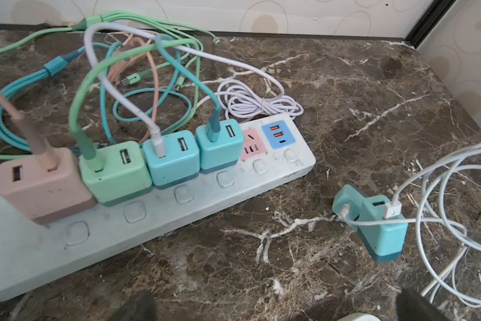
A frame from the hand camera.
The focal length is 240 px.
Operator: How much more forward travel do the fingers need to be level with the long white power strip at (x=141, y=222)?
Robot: About 10 centimetres along the axis.
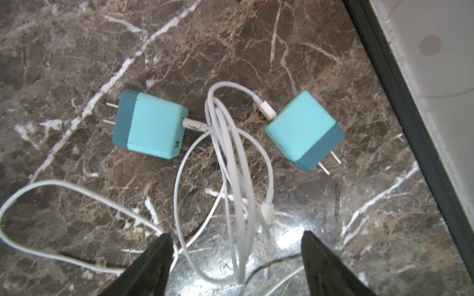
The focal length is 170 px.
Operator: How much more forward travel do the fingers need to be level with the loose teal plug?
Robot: About 5 centimetres along the axis.
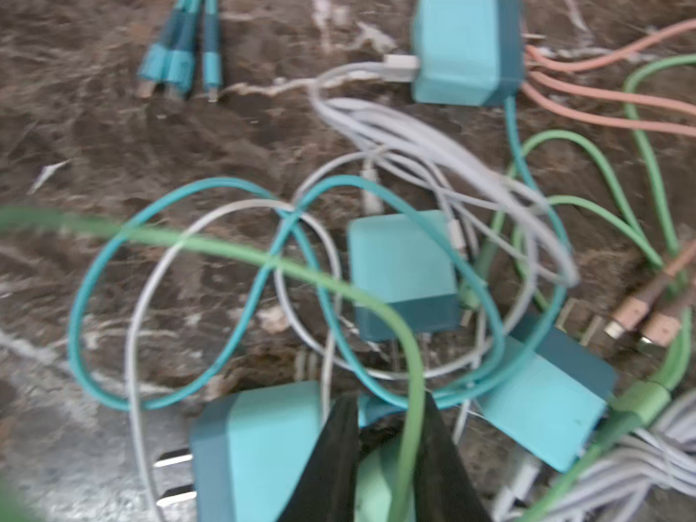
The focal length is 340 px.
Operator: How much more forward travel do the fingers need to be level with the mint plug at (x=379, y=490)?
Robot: About 1 centimetre along the axis.
